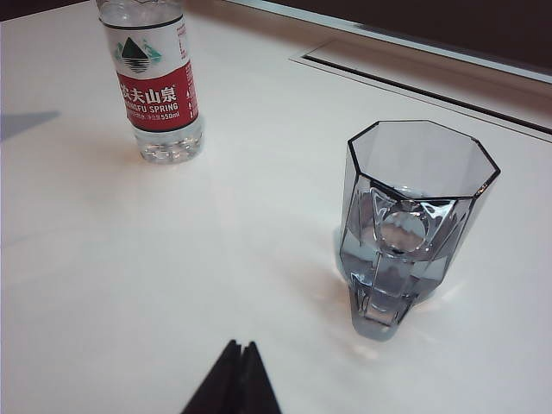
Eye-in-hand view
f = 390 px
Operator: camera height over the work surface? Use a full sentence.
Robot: The lens's height over the work surface is 229 mm.
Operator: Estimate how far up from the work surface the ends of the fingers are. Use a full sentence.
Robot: The fingertips are 137 mm off the work surface.
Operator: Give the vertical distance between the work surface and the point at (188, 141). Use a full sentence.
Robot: Relative to the work surface, the height of the point at (188, 141) is 19 mm.
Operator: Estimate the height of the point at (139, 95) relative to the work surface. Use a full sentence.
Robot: The point at (139, 95) is 72 mm above the work surface.
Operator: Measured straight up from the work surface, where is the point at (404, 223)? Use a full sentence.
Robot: Relative to the work surface, the height of the point at (404, 223) is 89 mm.
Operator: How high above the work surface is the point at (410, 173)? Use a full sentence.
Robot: Measured up from the work surface, the point at (410, 173) is at 66 mm.
